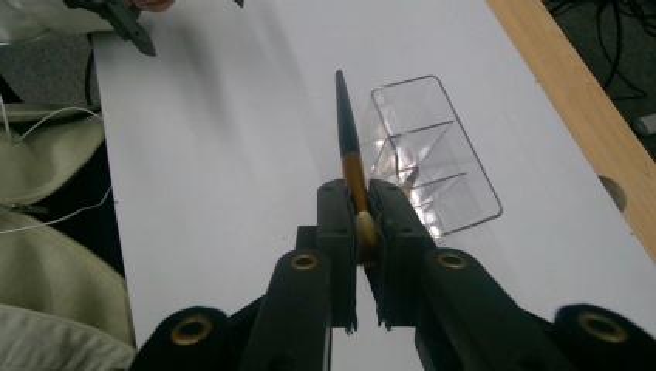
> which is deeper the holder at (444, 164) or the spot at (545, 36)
spot at (545, 36)
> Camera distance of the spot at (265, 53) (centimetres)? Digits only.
40.3
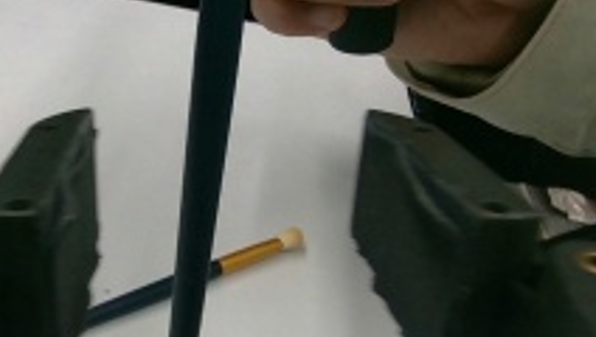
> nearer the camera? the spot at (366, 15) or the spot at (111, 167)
spot at (366, 15)
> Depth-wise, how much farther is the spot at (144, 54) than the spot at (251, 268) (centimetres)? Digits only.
14.7
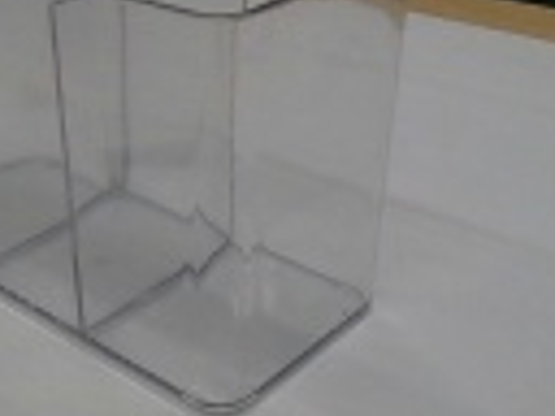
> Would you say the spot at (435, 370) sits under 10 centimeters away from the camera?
No.
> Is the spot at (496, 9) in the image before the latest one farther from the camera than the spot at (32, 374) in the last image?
Yes.
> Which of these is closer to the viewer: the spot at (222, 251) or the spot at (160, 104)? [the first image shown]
spot at (222, 251)
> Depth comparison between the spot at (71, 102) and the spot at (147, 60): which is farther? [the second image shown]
spot at (147, 60)
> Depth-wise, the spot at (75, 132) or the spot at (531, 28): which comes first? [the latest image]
spot at (75, 132)
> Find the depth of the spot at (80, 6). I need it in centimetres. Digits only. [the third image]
16.9
